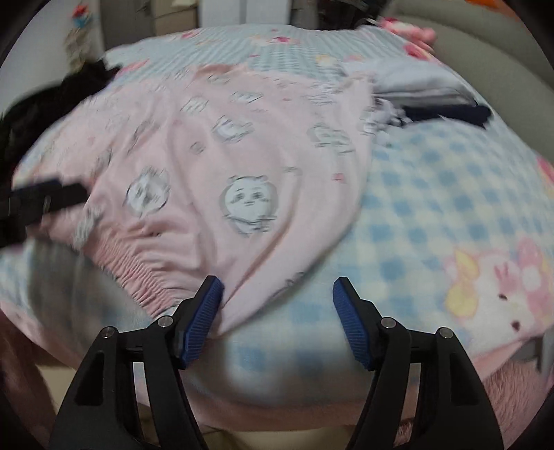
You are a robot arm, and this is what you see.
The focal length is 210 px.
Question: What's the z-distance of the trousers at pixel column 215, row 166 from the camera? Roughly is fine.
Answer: It's roughly 16 cm from the lens.

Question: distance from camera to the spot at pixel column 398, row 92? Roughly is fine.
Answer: Roughly 20 cm from the viewpoint.

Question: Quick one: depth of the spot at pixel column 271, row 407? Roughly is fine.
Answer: The spot at pixel column 271, row 407 sits about 8 cm away.

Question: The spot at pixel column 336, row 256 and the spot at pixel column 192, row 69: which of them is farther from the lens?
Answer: The farther one is the spot at pixel column 192, row 69.

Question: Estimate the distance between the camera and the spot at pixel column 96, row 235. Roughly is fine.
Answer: Approximately 11 cm.

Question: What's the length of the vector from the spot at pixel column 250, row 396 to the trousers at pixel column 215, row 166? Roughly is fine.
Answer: They're about 15 cm apart.

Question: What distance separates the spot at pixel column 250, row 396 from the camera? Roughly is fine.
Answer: Depth: 8 cm.

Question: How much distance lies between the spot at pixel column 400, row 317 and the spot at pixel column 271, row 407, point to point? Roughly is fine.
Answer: My estimate is 8 cm.

